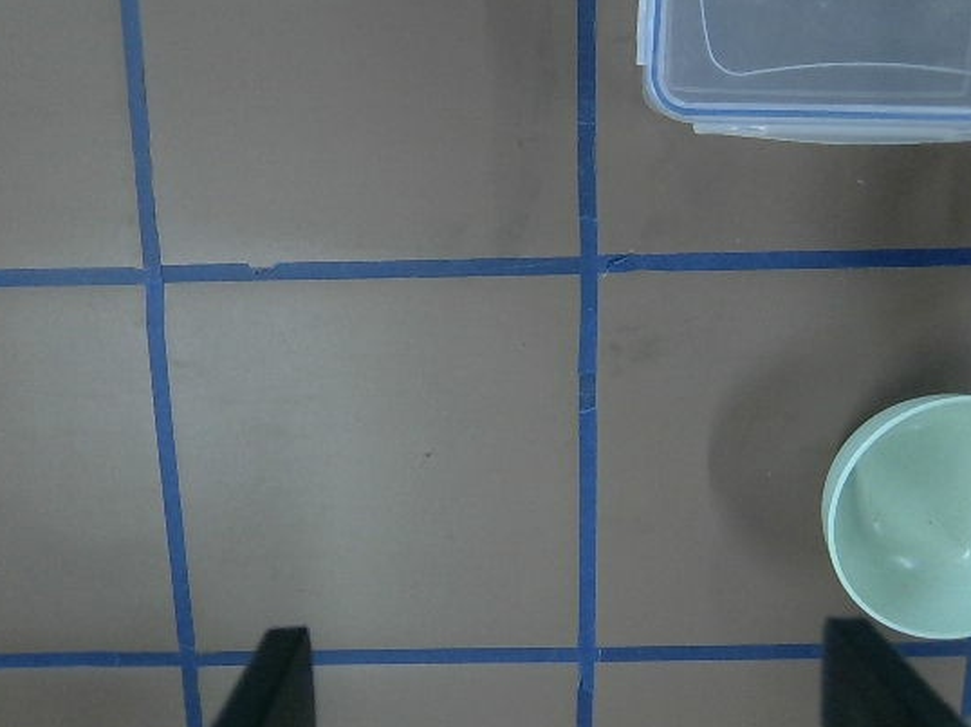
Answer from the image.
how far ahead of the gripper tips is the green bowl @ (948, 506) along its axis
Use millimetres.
321 mm

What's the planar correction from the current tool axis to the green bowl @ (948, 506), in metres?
Right 0.249 m and down 0.070 m

